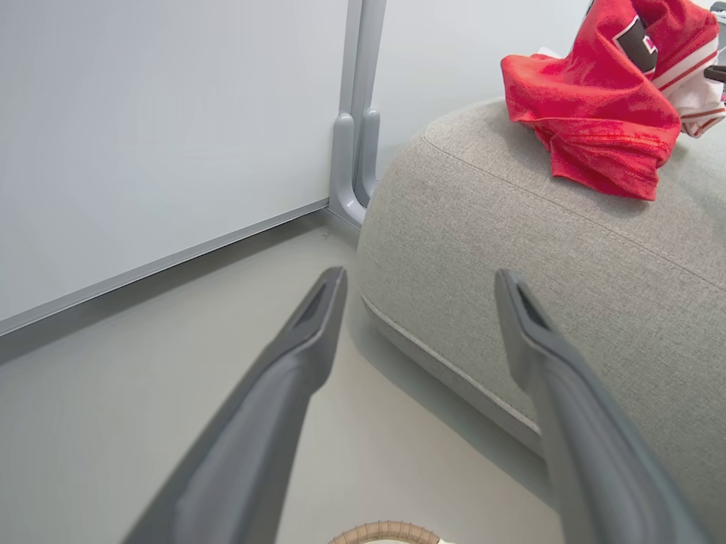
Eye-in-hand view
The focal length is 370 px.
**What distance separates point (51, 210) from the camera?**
about 417 mm

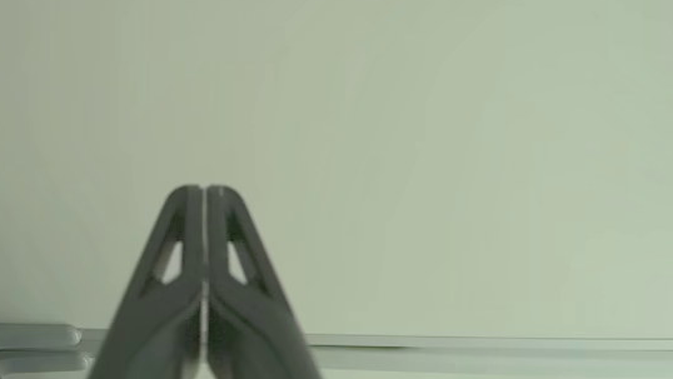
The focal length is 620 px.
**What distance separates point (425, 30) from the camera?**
about 607 mm

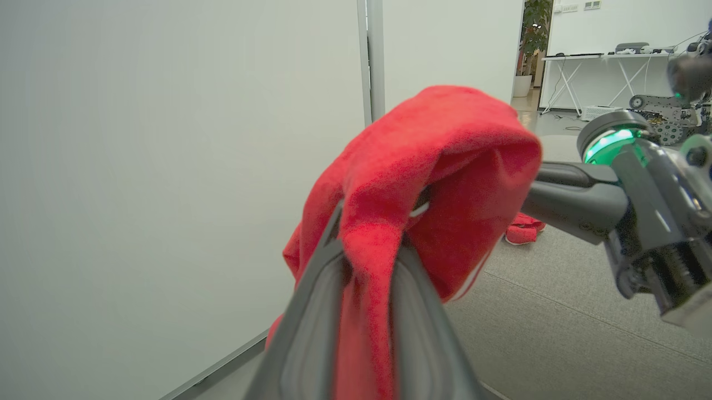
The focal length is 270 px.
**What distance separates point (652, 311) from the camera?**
about 335 mm

